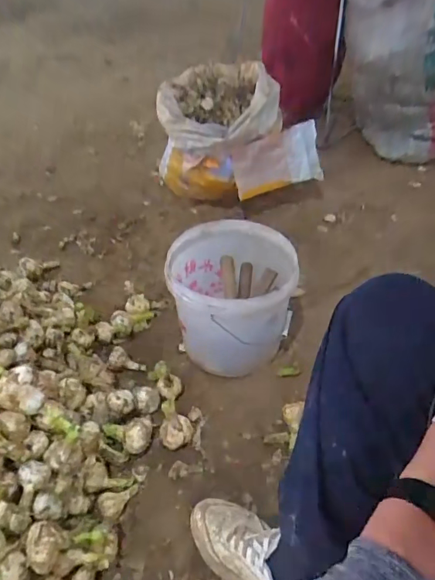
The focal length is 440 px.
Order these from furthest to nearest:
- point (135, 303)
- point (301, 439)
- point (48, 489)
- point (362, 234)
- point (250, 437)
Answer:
1. point (362, 234)
2. point (135, 303)
3. point (250, 437)
4. point (48, 489)
5. point (301, 439)

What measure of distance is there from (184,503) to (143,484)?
94 mm

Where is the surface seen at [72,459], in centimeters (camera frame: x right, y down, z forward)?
(-22.7, 26.7, 69.9)

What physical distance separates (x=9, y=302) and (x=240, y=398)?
1.606ft

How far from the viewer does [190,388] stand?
878mm

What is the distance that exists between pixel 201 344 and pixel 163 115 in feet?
1.89

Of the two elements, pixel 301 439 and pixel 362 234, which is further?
pixel 362 234

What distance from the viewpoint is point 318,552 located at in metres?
0.53

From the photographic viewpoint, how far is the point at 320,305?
1.01m

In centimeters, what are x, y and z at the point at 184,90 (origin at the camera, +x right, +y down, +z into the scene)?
(-8.3, -50.6, 112.8)

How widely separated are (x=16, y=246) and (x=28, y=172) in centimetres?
43.3

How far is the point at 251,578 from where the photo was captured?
1.882ft

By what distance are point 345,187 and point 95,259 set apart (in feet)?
2.40

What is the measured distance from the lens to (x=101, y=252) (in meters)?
1.18

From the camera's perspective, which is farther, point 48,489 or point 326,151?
point 326,151

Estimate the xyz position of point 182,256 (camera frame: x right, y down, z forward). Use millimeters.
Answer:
(-72, -68, 898)

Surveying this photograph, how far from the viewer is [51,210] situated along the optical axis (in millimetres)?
1301

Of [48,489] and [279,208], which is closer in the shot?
[48,489]

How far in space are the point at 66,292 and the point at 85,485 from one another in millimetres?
476

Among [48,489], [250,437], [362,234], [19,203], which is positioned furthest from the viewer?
[19,203]

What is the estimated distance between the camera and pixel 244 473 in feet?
2.47

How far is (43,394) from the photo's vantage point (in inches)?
28.60

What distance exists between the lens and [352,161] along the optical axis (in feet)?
4.34
